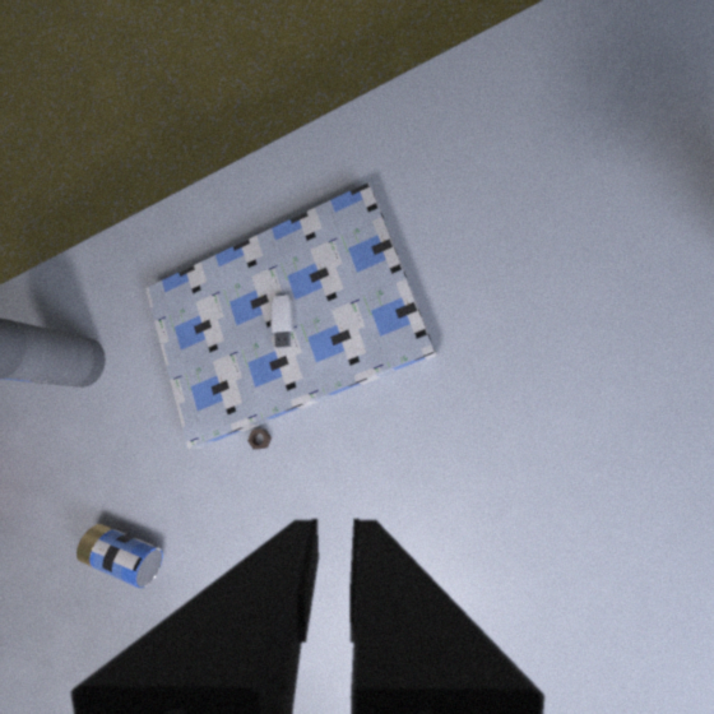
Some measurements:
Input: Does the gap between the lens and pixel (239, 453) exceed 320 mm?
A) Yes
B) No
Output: A)
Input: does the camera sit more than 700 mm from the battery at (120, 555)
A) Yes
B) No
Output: B)
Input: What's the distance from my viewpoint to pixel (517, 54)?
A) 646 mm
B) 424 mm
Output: B)
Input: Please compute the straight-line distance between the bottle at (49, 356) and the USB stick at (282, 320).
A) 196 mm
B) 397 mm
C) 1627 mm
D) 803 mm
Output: A)
